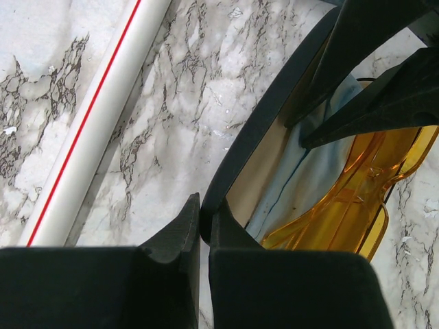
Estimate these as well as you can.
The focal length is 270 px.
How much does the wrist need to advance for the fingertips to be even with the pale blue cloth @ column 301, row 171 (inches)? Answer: 1.0
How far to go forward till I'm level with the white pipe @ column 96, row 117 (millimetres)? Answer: 54
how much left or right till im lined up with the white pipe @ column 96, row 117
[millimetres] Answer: 74 to the left
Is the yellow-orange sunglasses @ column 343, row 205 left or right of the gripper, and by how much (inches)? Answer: 3.1 to the right
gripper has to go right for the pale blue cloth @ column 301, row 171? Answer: Yes
